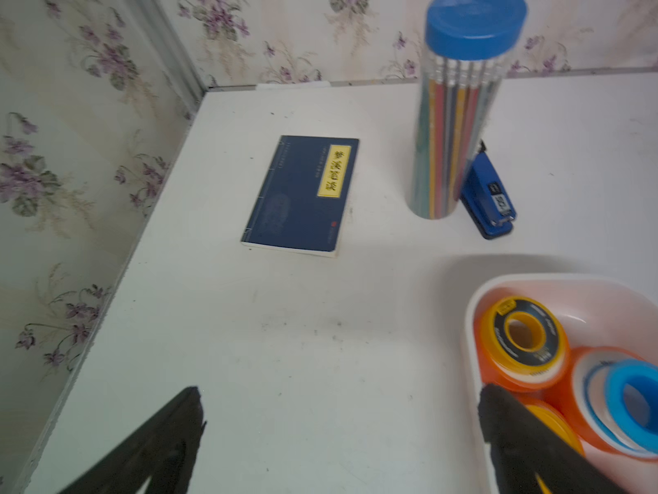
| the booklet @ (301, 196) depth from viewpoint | 38.7 cm |
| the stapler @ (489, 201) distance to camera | 29.9 cm |
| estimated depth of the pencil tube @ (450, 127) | 23.4 cm |
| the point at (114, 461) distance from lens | 6.9 cm |
